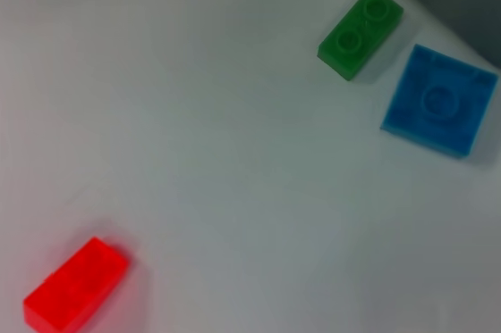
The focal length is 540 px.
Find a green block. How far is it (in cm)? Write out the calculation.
Position in the image: (360, 32)
Edges: (342, 18), (380, 48)
Size in pixels = sqrt((380 - 342)**2 + (48 - 18)**2) = 48 px
True size ~ 1.8 cm
Depth = focal length * true size / size in pixels = 540 * 1.8 / 48 = 20.2 cm
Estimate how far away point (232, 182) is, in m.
0.20
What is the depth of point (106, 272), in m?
0.19
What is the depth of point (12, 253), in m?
0.20
